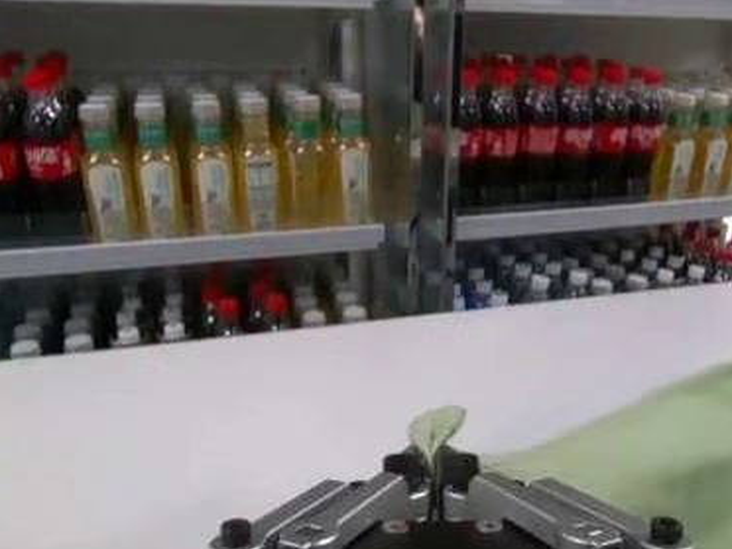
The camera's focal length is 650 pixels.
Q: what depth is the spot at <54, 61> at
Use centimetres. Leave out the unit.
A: 101.2
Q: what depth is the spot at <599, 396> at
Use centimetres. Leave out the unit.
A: 41.5
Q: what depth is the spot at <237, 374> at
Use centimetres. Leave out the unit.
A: 43.6
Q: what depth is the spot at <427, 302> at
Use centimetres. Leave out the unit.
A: 99.6
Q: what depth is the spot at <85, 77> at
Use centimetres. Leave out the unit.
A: 115.6
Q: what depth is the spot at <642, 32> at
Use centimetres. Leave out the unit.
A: 146.3
